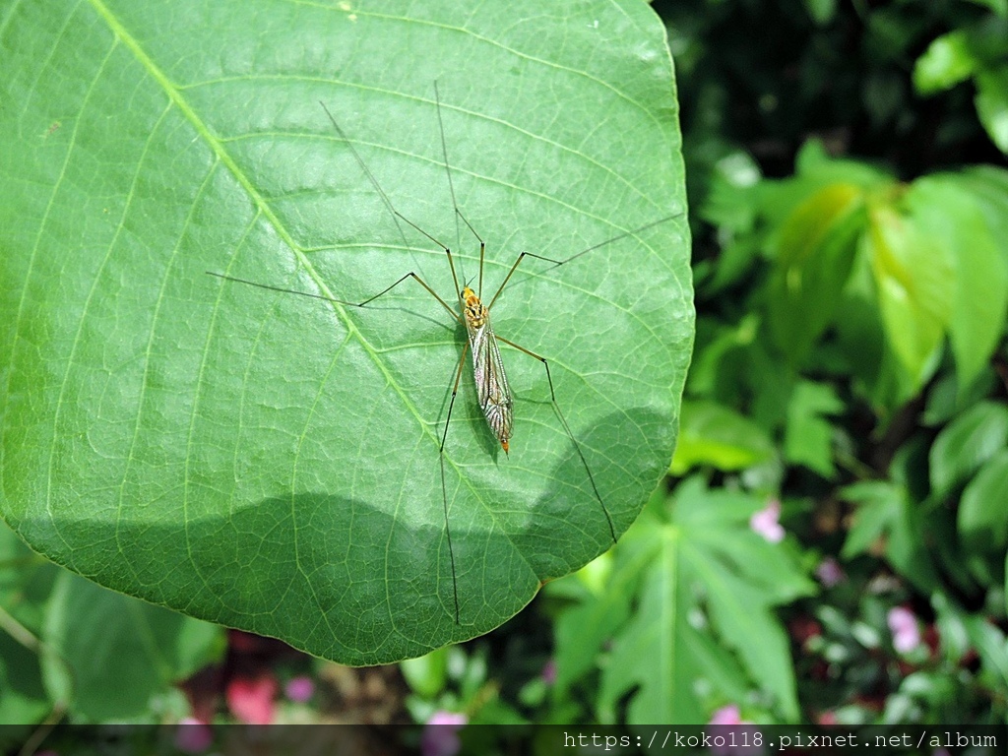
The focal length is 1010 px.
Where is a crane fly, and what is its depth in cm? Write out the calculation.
Position in the image: (476, 336)
Edge pixels: (320, 101), (614, 541)
Size in the image = √((614 − 320)² + (541 − 101)²) = 529 px
Physical size ≈ 5.2 cm
Depth = focal length × physical size ÷ size in the image = 1010 × 5.2 ÷ 529 = 9.9 cm
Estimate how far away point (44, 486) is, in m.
0.089
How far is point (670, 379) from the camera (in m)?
0.096
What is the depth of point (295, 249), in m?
0.092
